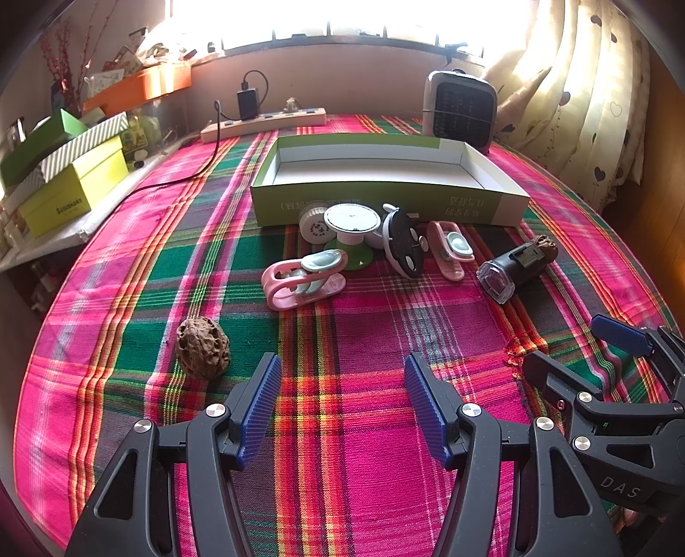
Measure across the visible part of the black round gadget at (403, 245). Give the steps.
Physical span ≈ 4.2 cm
Edge pixels: (382, 217), (422, 271)
Span in the image = sqrt((422 - 382)^2 + (271 - 217)^2) = 67 px
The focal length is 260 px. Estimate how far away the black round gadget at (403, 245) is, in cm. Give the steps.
Distance from the camera = focal length * physical span / span in the image = 260 * 4.2 / 67 = 16.3 cm
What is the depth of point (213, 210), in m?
0.223
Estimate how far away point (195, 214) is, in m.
0.222
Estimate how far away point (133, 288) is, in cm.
15.8
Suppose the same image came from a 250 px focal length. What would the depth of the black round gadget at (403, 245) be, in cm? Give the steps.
Distance from the camera = focal length * physical span / span in the image = 250 * 4.2 / 67 = 15.7 cm
